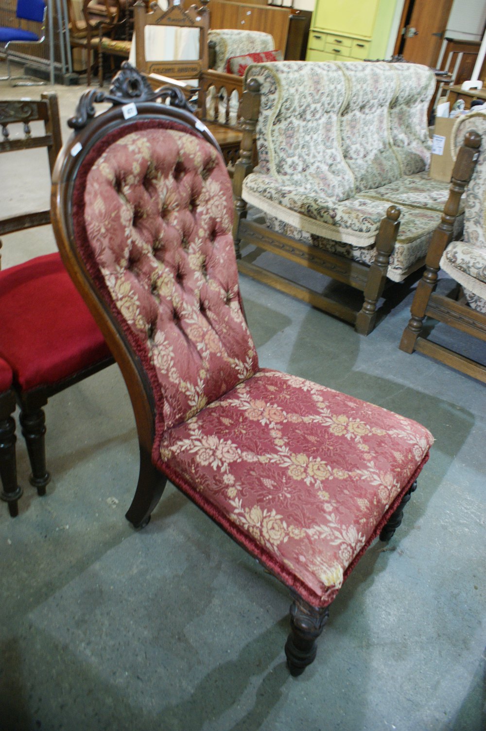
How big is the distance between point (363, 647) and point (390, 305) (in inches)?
70.8

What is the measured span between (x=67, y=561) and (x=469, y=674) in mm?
1007

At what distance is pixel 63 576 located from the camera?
4.11ft

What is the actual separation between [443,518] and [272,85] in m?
1.98

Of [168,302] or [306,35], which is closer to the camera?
[168,302]

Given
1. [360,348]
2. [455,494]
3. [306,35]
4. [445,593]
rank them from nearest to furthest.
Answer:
[445,593]
[455,494]
[360,348]
[306,35]

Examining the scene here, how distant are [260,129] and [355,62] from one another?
91cm

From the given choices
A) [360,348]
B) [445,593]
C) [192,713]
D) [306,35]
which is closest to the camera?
[192,713]

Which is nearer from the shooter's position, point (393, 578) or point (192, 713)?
point (192, 713)

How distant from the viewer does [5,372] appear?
1.13m

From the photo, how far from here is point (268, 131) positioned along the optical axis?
239cm

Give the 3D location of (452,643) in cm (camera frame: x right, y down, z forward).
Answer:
(51, 68, 122)

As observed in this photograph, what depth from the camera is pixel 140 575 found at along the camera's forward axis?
1270 millimetres

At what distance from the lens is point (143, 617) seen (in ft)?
3.89

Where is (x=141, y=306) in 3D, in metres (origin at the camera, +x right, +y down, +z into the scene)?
(-0.21, -0.12, 1.03)

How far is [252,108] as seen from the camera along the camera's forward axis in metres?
2.36

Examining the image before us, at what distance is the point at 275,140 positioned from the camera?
95.7 inches

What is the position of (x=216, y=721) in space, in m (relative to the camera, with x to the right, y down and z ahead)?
(-0.05, 0.73, 1.03)

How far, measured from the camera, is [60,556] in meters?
1.29

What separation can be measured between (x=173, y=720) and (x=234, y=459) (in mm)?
540

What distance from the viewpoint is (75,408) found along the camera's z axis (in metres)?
1.76

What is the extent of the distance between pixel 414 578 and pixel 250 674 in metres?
0.52

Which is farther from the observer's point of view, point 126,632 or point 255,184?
point 255,184
